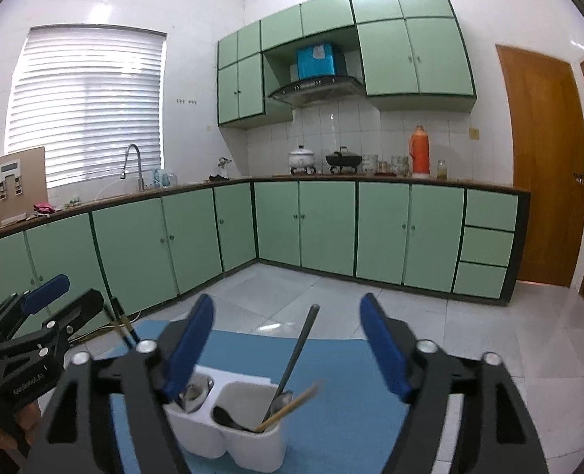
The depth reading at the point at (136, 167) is 164.8 cm.
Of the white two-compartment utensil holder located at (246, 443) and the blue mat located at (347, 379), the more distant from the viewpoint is the blue mat.
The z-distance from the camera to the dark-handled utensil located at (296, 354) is 22.8 cm.
